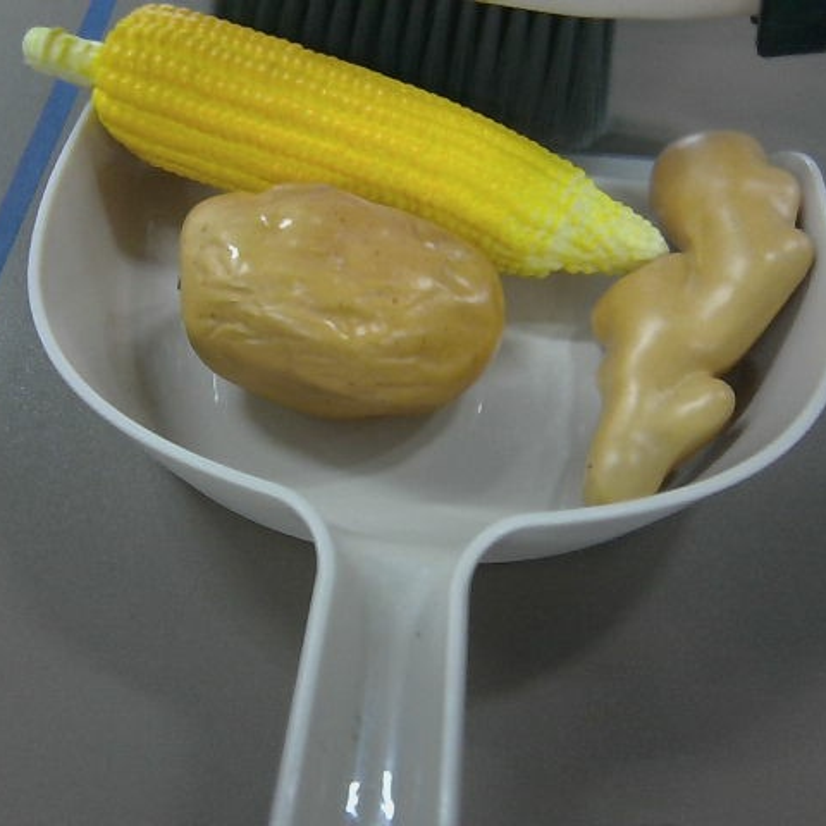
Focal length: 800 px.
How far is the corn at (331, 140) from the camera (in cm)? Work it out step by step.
Actual span ≈ 20.4 cm
Opposite edges: (24, 38), (663, 251)
Span in pixels = √((663 − 24)² + (251 − 38)²) = 674 px
Distance from the camera = focal length × actual span / span in pixels = 800 × 20.4 / 674 = 24.2 cm
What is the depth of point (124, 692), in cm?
21.3
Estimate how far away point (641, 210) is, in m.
0.267
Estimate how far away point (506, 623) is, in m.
0.220
